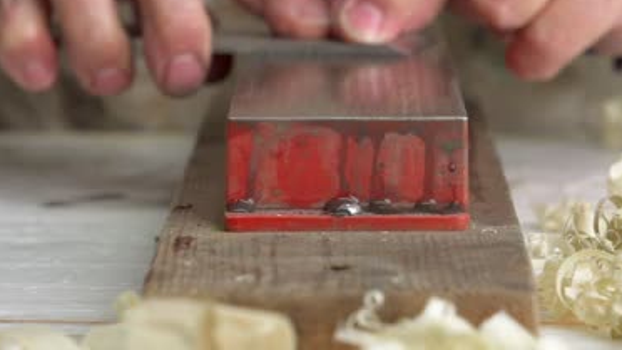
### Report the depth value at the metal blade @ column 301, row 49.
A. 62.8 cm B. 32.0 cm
A

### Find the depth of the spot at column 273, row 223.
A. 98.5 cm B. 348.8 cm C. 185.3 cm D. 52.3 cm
D

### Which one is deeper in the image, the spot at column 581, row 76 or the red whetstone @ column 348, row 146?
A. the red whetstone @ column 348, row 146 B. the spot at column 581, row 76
B

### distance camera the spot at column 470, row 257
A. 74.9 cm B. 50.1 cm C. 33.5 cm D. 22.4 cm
B

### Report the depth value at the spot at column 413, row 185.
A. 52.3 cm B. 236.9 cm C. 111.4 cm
A

